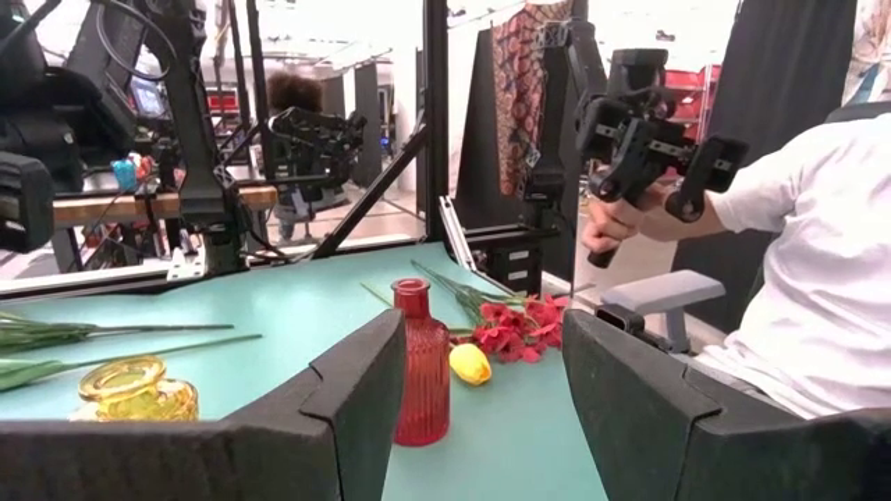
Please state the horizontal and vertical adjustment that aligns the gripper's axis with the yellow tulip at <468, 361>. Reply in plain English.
The alignment correction needed for the yellow tulip at <468, 361> in the gripper frame is 0.008 m right and 0.190 m down.
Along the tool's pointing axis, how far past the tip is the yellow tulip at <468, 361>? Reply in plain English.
Only counting the approach direction, the yellow tulip at <468, 361> is forward of the fingertip plane by 0.278 m.
